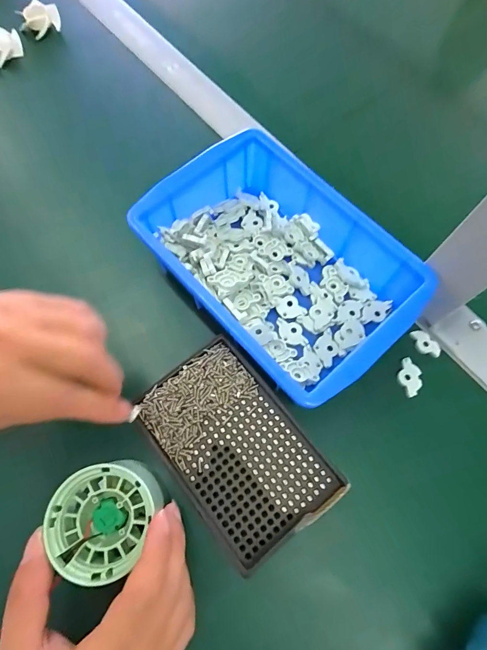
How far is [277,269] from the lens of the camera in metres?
0.313

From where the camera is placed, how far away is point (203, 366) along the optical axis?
27.7 centimetres

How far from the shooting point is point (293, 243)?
32.0 cm

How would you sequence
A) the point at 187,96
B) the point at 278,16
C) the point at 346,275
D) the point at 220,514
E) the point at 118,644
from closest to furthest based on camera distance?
the point at 118,644 < the point at 220,514 < the point at 346,275 < the point at 187,96 < the point at 278,16

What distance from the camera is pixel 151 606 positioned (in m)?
0.197

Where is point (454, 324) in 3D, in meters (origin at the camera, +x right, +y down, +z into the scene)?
(0.176, 0.000, 0.309)

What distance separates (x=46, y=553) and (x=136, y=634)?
67mm

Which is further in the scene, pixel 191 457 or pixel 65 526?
pixel 191 457

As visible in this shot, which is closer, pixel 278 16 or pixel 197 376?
pixel 197 376

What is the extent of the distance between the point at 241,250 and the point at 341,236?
8.5 cm

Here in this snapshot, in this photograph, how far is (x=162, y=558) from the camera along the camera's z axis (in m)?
0.204

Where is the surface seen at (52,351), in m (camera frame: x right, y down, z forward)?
(-0.098, 0.014, 0.191)

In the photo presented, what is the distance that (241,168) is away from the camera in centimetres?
32.4

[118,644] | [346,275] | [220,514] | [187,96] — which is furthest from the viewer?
[187,96]

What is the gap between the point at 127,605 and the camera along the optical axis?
0.190m

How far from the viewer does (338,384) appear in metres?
0.239

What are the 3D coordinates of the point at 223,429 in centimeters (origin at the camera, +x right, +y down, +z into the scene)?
(-1.4, 7.6, 27.0)

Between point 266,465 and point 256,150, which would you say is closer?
point 266,465

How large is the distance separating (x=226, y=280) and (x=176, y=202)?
76mm

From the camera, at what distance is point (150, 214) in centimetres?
28.7

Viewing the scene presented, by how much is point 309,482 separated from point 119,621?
13.6 cm

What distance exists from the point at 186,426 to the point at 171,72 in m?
0.387

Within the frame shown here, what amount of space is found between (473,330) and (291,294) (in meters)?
0.155
